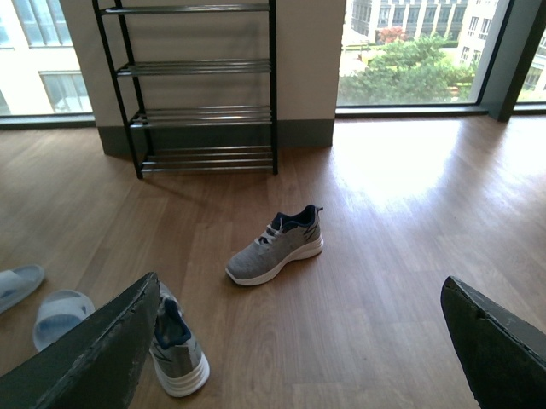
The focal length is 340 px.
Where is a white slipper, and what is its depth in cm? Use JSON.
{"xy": [49, 321], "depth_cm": 64.5}
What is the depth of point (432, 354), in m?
0.63
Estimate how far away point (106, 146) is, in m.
1.37
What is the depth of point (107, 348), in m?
0.07
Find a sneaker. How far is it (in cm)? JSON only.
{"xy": [293, 238], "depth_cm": 79.4}
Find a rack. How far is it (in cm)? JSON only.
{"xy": [145, 118], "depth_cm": 126.0}
